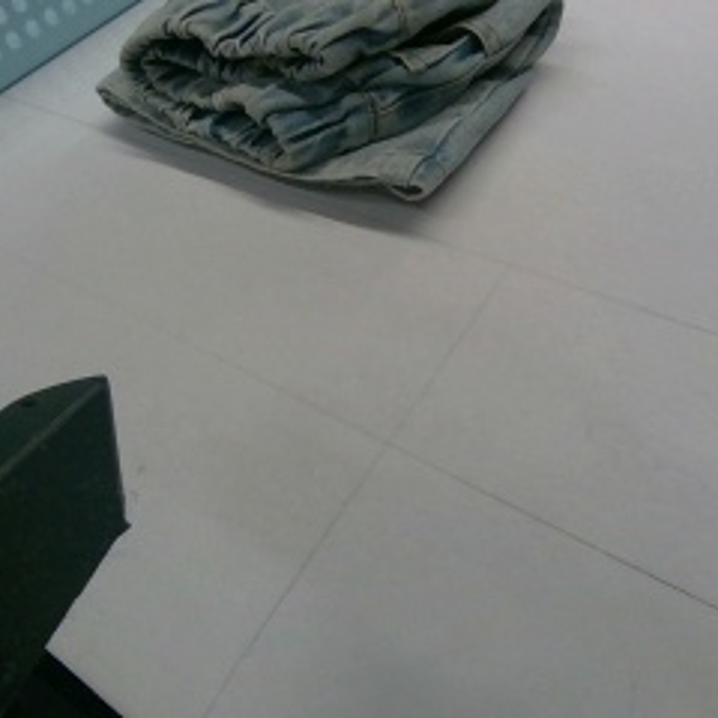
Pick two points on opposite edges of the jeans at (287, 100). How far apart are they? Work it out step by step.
Actual span ≈ 20.9 cm
Edge pixels: (106, 100), (513, 100)
Apparent span = 513 − 106 = 407 px
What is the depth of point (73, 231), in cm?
31.2
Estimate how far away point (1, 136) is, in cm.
37.4
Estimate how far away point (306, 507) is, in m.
0.211
